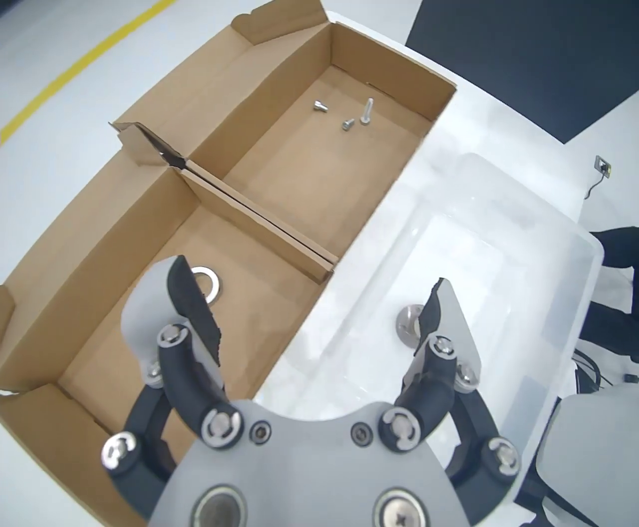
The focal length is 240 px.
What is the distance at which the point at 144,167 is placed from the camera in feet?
0.944

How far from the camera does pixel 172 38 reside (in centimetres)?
133.2

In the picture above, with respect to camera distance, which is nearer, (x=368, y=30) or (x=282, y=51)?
(x=282, y=51)

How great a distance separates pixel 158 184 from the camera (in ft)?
0.893

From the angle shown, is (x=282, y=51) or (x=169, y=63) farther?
(x=169, y=63)

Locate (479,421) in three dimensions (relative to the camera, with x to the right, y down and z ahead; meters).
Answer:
(0.053, 0.049, 0.071)

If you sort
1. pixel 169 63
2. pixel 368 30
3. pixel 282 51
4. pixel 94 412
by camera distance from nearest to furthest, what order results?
pixel 94 412
pixel 282 51
pixel 368 30
pixel 169 63

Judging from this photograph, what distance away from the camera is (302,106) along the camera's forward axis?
0.376 meters

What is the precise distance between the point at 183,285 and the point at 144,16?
2.287 m

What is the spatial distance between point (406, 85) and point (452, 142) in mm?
116

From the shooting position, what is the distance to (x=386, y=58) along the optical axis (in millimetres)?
339

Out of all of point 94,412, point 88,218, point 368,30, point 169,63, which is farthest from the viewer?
point 169,63

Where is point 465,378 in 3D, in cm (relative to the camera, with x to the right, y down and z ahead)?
(5.2, 3.8, 7.8)

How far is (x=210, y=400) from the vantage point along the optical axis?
65mm

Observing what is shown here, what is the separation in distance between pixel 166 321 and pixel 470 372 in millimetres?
105

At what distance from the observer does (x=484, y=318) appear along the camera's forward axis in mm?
313

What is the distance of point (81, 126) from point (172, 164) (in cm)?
149.6

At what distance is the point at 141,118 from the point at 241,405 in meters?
0.527

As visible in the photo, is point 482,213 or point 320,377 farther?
point 482,213

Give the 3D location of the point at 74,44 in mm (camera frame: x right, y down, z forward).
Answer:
(-1475, -1383, 1267)

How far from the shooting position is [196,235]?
319 mm

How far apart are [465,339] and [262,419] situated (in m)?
0.076

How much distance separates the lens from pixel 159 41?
1.319m
